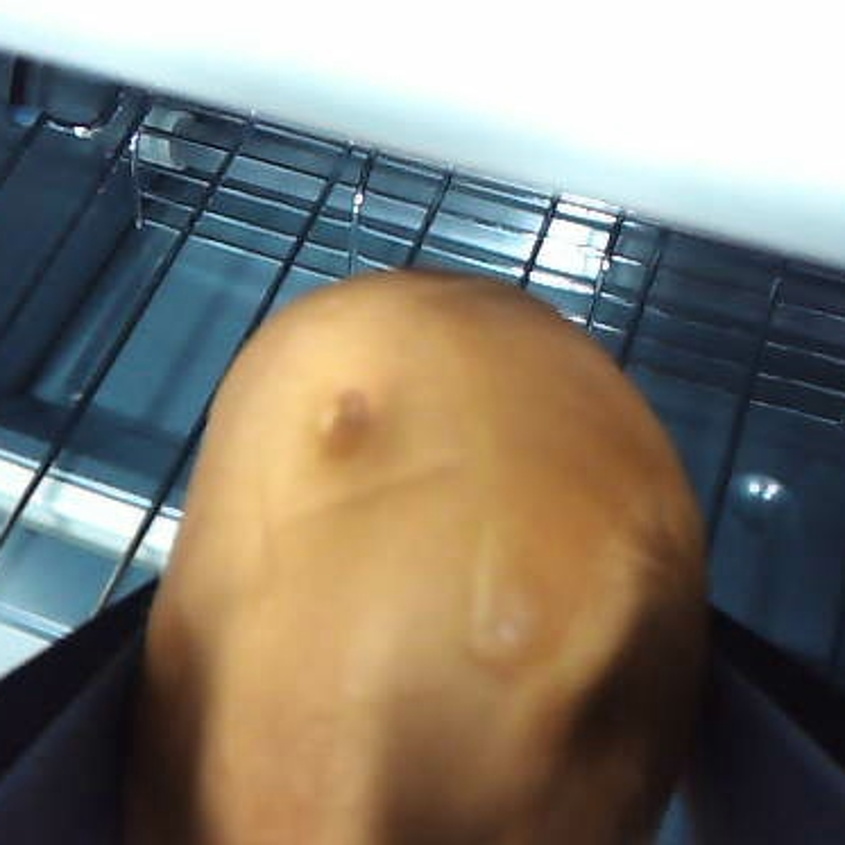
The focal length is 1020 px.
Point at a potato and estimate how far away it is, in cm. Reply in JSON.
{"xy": [429, 626], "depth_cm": 8.1}
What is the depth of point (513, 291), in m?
0.106
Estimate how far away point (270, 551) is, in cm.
8.7
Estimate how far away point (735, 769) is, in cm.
10.5
